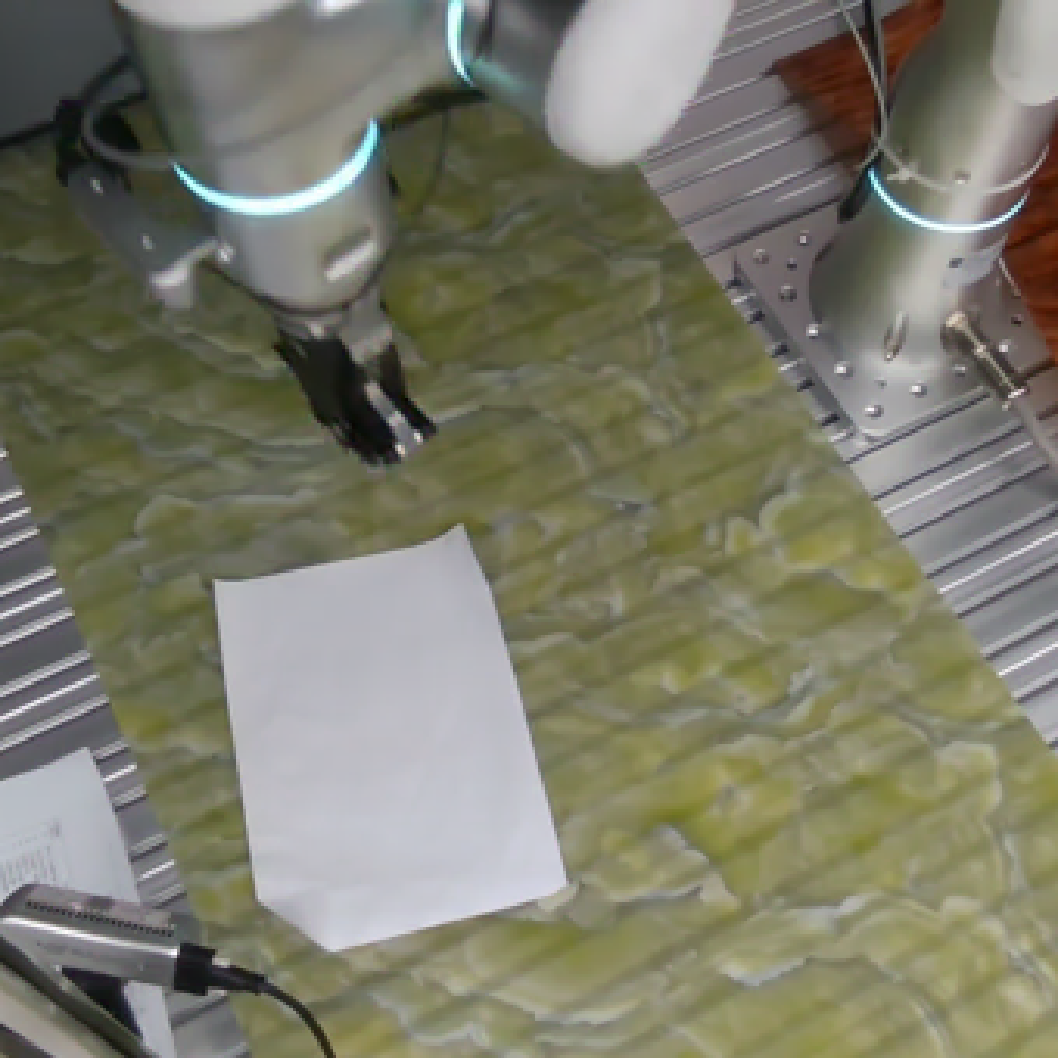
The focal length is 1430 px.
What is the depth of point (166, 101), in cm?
62.4
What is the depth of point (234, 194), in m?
0.678
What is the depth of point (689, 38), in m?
0.615
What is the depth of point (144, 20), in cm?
57.8
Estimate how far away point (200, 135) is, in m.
0.634
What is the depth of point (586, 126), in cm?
61.4
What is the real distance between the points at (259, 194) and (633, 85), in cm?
19.3
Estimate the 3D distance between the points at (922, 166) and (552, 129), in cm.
49.7
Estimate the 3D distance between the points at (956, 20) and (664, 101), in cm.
39.8
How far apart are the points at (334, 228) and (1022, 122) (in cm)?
52.5
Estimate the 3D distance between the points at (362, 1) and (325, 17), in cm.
1.8
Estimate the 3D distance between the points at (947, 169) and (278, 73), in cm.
57.8
